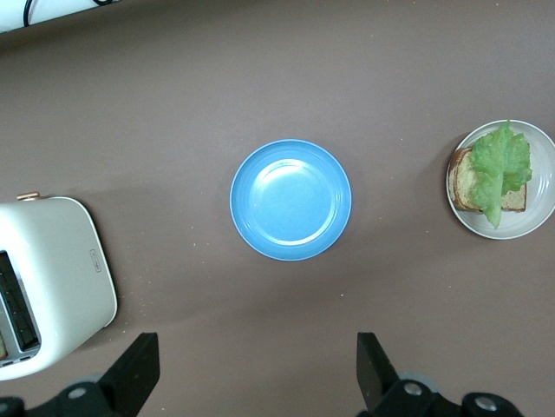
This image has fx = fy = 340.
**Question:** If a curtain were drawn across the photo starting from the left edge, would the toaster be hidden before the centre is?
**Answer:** Yes

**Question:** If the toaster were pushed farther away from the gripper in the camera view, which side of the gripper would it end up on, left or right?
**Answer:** Left

